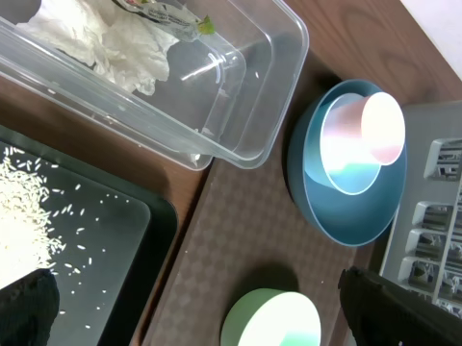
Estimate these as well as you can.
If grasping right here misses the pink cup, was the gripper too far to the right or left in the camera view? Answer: Left.
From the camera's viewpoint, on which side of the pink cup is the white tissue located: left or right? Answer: Left.
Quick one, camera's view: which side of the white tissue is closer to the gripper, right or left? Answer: Right.
